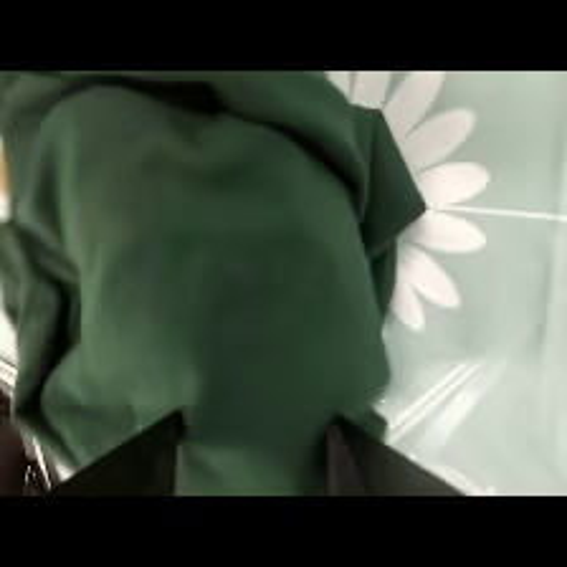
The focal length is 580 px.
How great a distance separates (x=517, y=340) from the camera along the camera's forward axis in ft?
0.683

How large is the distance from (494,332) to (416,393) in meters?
0.046

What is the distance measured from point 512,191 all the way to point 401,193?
0.119 feet

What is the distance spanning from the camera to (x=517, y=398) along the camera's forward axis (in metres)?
0.216

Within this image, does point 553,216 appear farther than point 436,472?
No

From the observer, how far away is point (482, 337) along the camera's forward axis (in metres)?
0.217

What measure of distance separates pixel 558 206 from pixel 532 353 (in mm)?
52

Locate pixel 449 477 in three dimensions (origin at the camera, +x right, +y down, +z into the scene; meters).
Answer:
(0.087, 0.069, 0.249)

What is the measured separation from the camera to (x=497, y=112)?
0.189 meters

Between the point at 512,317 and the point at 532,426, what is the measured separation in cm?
4.3

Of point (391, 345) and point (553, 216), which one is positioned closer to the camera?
point (553, 216)

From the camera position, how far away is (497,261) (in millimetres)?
204

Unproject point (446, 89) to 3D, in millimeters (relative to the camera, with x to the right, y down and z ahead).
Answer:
(68, -77, 197)

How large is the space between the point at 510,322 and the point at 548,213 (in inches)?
1.60

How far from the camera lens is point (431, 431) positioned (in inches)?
9.71

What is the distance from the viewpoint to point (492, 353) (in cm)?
21.6

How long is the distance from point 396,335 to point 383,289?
24 mm

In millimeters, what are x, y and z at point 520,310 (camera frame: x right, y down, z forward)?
(96, -2, 204)

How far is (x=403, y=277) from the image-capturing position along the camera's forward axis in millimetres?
231

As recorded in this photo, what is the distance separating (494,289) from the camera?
0.208 meters
